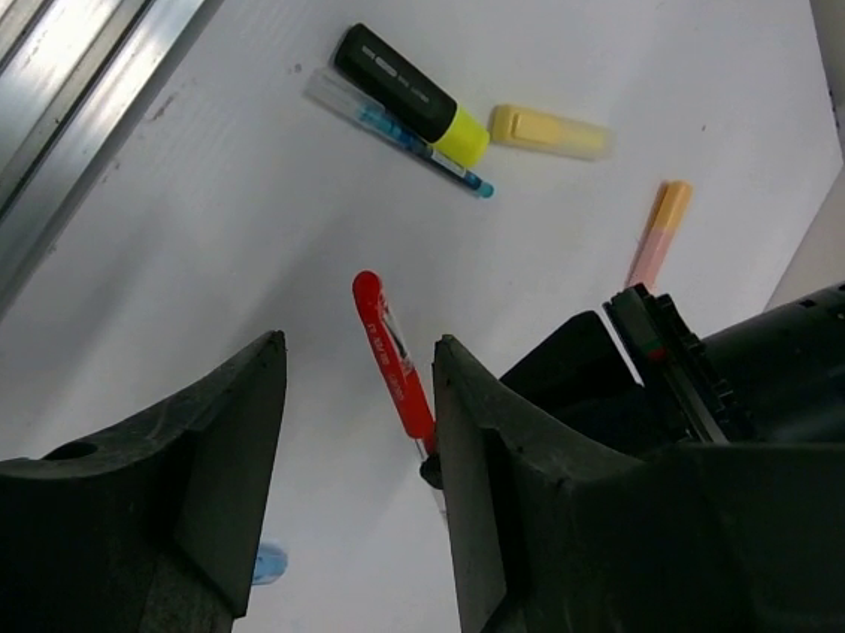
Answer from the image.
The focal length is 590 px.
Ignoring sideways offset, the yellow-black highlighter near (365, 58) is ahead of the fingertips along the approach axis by seven inches.
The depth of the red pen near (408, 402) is eight inches.
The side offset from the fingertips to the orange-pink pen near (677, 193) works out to ten inches to the right.
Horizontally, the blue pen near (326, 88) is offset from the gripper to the left.
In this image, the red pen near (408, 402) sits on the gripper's right.
